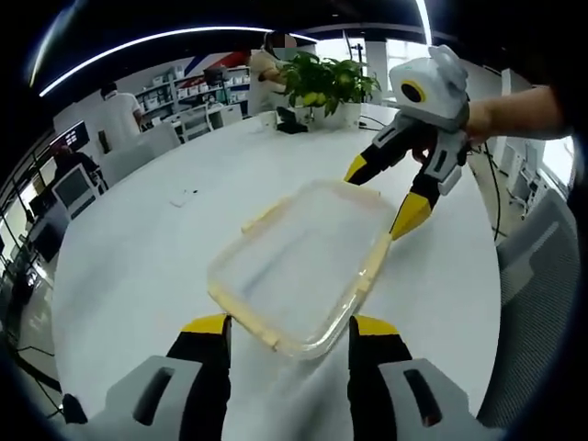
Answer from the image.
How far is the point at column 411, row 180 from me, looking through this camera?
35 centimetres
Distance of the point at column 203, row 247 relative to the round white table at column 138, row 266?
13 centimetres
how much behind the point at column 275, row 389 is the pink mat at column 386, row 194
No pink mat in view
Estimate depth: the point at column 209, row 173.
45 centimetres
